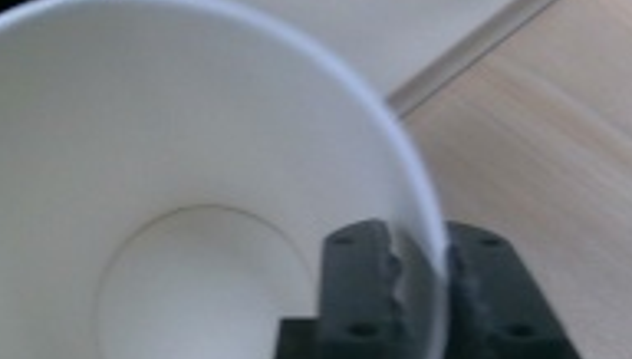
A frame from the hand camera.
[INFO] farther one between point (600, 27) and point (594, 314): Point (600, 27)
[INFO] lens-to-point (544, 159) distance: 19.5cm
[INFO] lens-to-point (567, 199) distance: 18.7cm
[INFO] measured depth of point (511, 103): 20.8cm
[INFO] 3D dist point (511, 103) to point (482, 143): 1.6cm
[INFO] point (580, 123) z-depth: 19.8cm
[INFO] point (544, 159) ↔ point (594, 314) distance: 4.7cm
